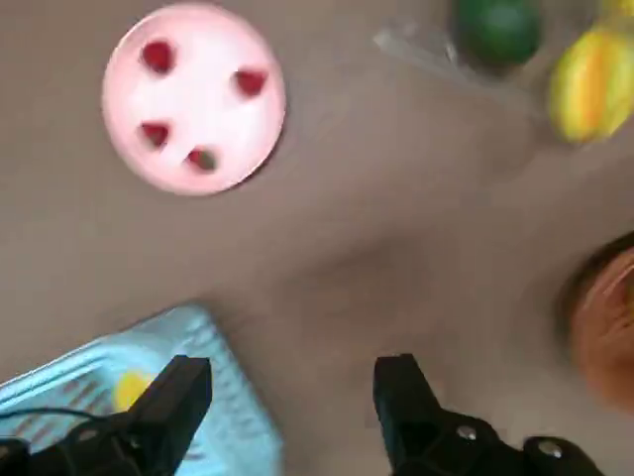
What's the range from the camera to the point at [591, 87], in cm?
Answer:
About 36 cm
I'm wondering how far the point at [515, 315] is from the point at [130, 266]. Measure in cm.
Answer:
About 51 cm
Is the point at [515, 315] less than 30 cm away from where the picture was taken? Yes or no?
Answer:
No
